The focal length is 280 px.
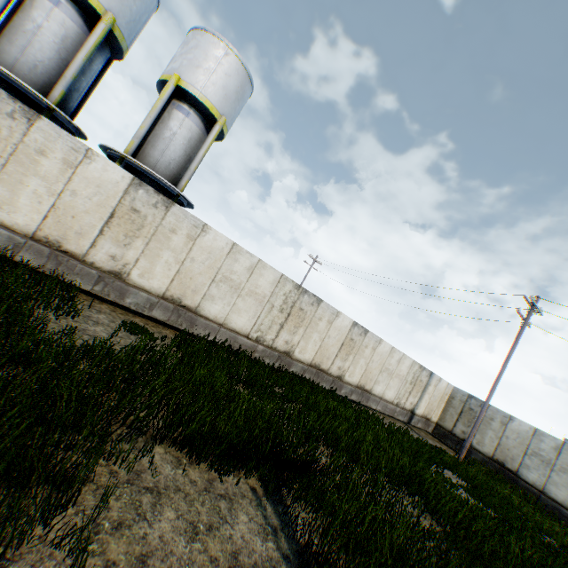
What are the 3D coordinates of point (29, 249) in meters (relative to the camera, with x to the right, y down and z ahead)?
(-6.84, -0.92, 7.64)

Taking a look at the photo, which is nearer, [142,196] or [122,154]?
[142,196]

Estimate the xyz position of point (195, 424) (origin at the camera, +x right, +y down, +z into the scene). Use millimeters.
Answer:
(-1433, 2283, 4609)

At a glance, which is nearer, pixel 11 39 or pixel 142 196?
pixel 142 196

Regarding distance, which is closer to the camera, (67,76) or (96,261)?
(96,261)

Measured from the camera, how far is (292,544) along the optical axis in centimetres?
361

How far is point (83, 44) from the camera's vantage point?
12195mm

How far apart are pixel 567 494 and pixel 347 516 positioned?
18.0 metres

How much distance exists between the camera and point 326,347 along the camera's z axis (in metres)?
13.6

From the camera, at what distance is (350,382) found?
48.9 feet

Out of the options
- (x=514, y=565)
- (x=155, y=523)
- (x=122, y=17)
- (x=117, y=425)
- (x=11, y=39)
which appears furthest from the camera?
(x=122, y=17)

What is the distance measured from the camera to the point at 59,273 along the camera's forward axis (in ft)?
25.1

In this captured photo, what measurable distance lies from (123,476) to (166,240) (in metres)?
7.32

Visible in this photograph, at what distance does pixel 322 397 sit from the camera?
35.2ft

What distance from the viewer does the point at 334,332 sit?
13.6m

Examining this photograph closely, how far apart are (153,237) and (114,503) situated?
7.62 metres

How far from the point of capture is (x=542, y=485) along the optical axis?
15.0m

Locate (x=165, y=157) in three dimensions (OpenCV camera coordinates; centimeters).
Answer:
(-592, -632, 1419)

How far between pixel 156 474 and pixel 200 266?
7225mm

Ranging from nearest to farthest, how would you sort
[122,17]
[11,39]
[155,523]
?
1. [155,523]
2. [11,39]
3. [122,17]

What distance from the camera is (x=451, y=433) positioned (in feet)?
62.5

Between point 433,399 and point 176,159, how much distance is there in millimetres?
21702

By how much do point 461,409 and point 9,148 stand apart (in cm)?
2544
